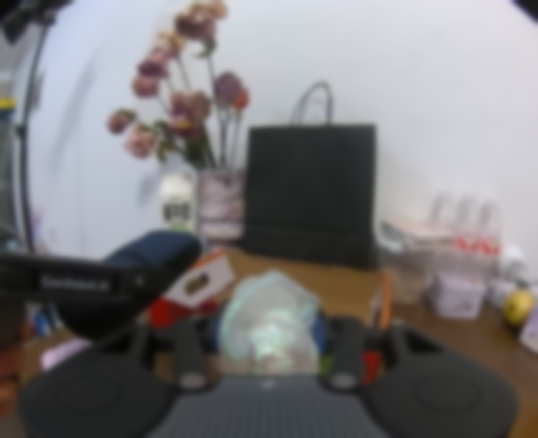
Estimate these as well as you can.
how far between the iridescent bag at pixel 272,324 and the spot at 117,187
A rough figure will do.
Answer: 91 cm.
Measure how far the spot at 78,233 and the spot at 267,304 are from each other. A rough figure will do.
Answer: 124 cm.
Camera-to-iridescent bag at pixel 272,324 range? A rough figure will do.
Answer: 10 cm.
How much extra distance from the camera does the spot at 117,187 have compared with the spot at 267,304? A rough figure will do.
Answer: 70 cm.
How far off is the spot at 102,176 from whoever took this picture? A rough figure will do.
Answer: 83 cm.
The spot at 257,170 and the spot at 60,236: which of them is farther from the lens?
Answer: The spot at 60,236.
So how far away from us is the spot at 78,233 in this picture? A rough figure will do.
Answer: 96 cm.
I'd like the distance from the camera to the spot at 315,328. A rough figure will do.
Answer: 10 cm.
